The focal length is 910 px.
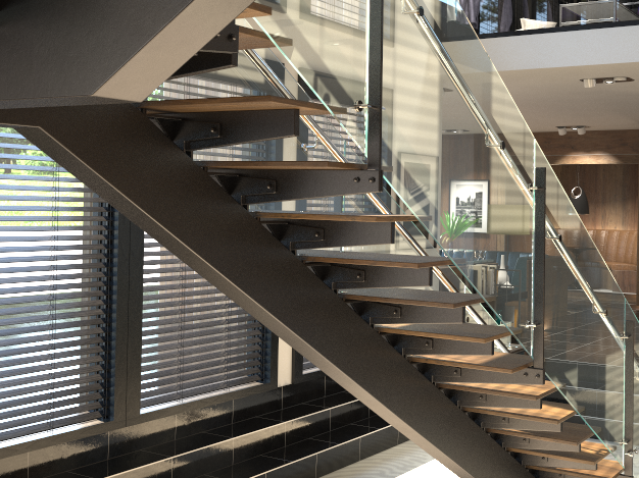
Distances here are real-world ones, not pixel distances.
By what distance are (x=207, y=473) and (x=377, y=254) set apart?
280 cm

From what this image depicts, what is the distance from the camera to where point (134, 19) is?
1600mm

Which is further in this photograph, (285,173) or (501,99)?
(501,99)

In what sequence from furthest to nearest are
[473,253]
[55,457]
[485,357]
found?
1. [55,457]
2. [485,357]
3. [473,253]

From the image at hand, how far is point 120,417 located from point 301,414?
161 cm

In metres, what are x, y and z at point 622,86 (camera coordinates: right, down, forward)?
(3.11, -1.57, 9.04)

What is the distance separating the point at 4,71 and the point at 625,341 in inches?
176

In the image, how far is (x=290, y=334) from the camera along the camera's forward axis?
360 cm

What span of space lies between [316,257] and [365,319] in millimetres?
553

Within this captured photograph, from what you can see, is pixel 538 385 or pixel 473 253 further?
pixel 538 385

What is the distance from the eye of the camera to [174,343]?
6180mm

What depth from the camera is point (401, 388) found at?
167 inches

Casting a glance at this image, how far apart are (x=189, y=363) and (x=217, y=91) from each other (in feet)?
9.87

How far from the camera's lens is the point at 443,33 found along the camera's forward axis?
134 inches

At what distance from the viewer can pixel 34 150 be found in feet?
17.0

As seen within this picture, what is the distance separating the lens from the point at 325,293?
12.2 feet

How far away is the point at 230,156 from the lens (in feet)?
13.4

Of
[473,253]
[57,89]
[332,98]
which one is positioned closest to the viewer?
[57,89]

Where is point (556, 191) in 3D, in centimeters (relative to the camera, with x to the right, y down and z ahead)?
(118, -24, 442)

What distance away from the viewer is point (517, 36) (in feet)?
26.9

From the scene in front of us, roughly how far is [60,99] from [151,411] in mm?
4435

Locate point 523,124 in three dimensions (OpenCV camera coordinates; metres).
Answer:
(0.93, -0.52, 4.06)

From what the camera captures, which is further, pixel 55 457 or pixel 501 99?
pixel 55 457
